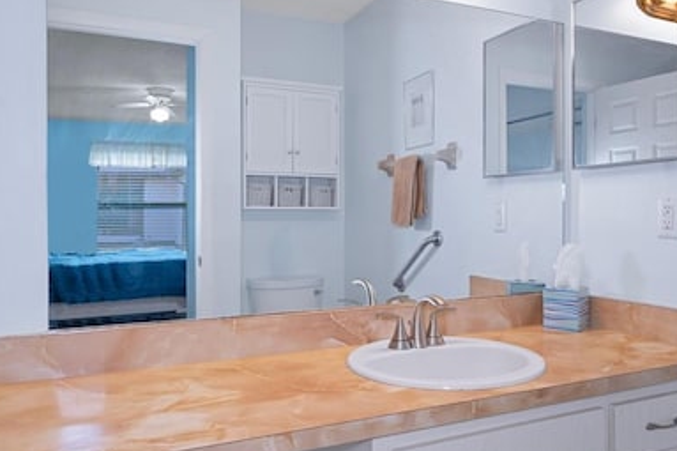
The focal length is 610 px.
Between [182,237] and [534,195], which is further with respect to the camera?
[534,195]

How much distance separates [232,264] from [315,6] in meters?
0.70

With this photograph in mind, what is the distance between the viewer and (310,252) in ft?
5.35

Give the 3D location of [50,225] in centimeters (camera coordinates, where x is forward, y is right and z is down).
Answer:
(136, -61, 0)

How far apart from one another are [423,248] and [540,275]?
468 millimetres

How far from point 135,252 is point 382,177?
671 millimetres

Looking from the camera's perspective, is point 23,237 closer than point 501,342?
Yes

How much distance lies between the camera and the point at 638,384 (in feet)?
4.34

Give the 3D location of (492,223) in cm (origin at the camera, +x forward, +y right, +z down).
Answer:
(190, 49, -1)

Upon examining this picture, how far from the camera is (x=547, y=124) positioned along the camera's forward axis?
6.48 feet

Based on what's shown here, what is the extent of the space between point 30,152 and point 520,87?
1.39m

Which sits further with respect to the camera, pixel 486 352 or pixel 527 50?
pixel 527 50

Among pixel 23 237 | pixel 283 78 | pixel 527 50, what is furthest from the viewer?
pixel 527 50

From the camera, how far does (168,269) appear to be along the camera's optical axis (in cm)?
146

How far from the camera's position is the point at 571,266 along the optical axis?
1778 millimetres

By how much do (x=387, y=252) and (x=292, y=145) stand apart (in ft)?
1.32

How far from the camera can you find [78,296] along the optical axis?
4.55 ft

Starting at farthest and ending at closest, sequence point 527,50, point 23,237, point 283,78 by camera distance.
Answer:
1. point 527,50
2. point 283,78
3. point 23,237

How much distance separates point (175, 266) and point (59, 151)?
35cm

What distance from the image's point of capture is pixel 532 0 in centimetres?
192

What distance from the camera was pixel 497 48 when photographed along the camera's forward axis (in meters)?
1.88

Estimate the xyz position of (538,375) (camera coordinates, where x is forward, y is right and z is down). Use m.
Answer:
(1.28, 0.43, 0.32)

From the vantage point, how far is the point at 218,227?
1515 millimetres
